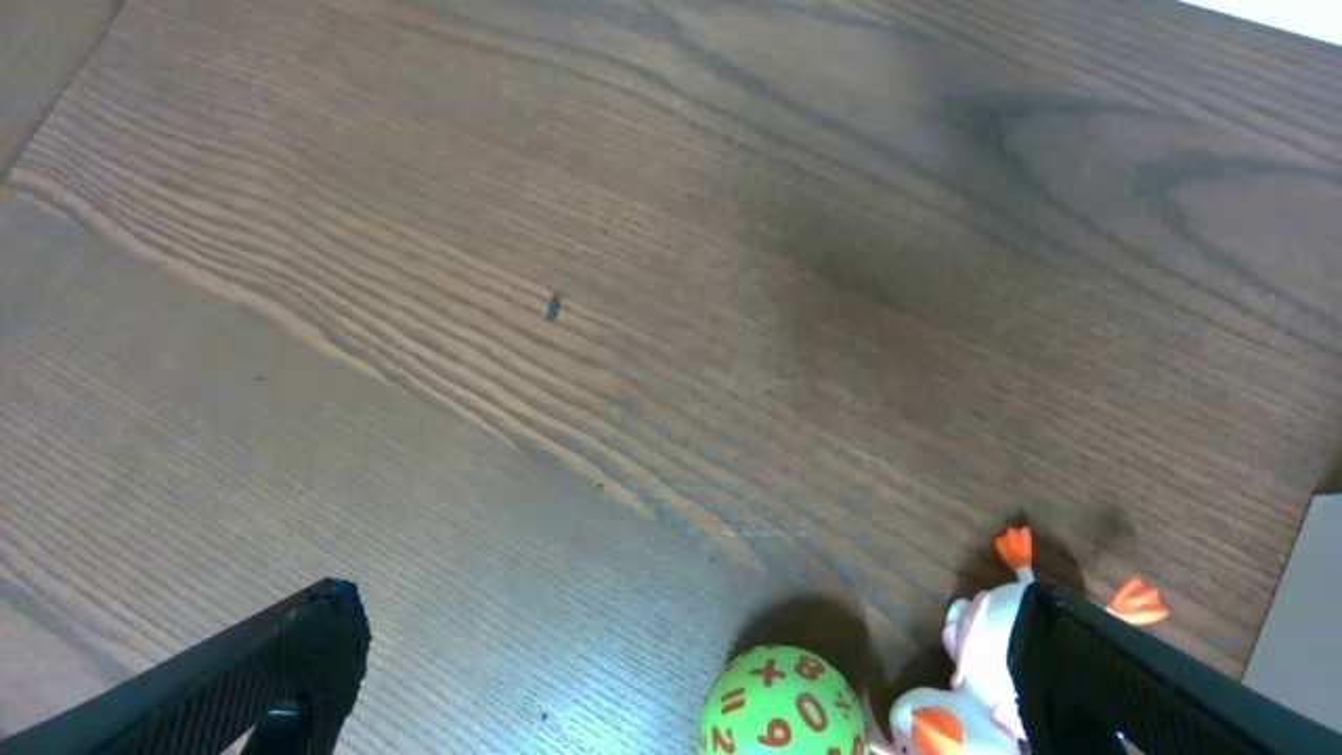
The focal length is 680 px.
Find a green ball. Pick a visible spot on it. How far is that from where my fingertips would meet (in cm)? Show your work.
Where the fingertips would meet: at (669, 620), depth ≈ 9.5 cm
Green ball: at (781, 709), depth ≈ 25.1 cm
Ahead = object depth - fingertip depth = 25.1 - 9.5 = 15.6 cm
Right of the fingertips ≈ 4.0 cm
Down from the fingertips ≈ 8.9 cm
Distance = sqrt(ahead^2 + right^2 + down^2) = sqrt(15.6^2 + 4.0^2 + 8.9^2) = 18.4 cm
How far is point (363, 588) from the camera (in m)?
0.34
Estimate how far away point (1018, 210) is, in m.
0.34
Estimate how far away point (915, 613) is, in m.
0.30
